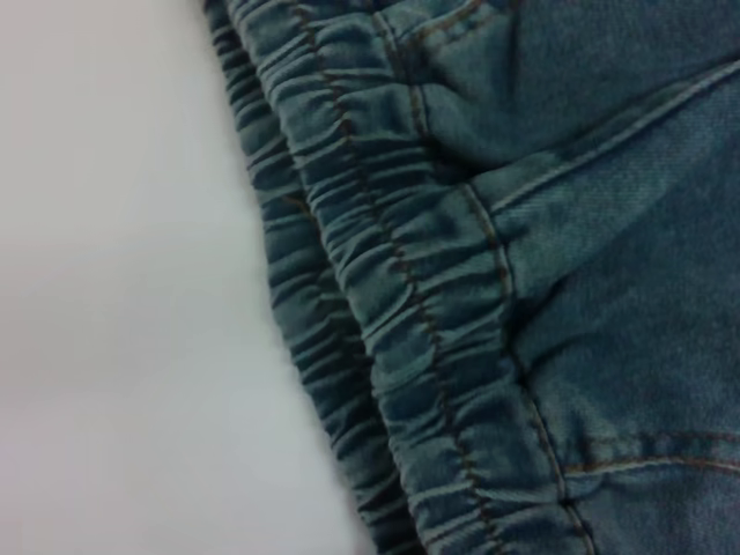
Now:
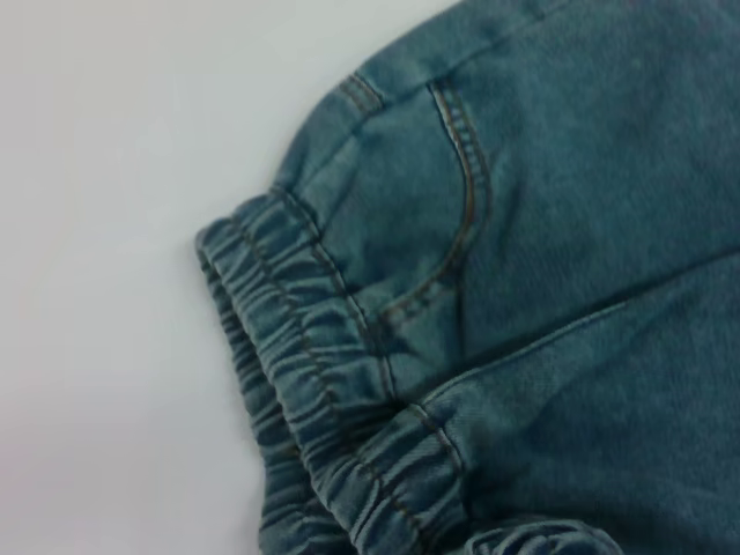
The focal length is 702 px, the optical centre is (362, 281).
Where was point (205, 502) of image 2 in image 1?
[189, 250]
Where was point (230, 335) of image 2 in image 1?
[224, 58]
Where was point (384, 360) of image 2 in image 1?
[416, 88]
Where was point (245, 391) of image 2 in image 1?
[241, 127]
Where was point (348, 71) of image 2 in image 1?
out of view
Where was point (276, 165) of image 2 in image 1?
out of view
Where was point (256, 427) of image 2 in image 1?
[252, 167]
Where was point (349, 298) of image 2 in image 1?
[377, 14]
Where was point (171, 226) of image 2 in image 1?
out of view
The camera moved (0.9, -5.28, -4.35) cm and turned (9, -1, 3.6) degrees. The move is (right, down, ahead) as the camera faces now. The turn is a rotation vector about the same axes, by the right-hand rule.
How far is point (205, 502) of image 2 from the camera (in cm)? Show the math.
In image 1: (189, 250)
Lens distortion: small
With the camera's turn undone = (189, 250) rotated by (-9, 1, -3.6) degrees = (203, 371)
Disparity in y = 371 − 502 = -131 px
Pixels from centre = 371 − 281 = 90 px
Depth = (focal length × move down − pixels from centre × move ahead) ÷ disparity = (702 × (-5.28) − 90 × (-4.35)) ÷ (-131) = (-3706.56 − (-391.5)) ÷ (-131) = -3315.06 ÷ (-131) = 25.3 cm
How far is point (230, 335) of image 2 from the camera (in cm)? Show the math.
In image 1: (224, 58)
Lens distortion: small
With the camera's turn undone = (224, 58) rotated by (-9, 1, -3.6) degrees = (231, 183)
Disparity in y = 183 − 335 = -152 px
Pixels from centre = 183 − 281 = -98 px
Depth = (focal length × move down − pixels from centre × move ahead) ÷ disparity = (702 × (-5.28) − (-98) × (-4.35)) ÷ (-152) = (-3706.56 − 426.3) ÷ (-152) = -4132.86 ÷ (-152) = 27.2 cm
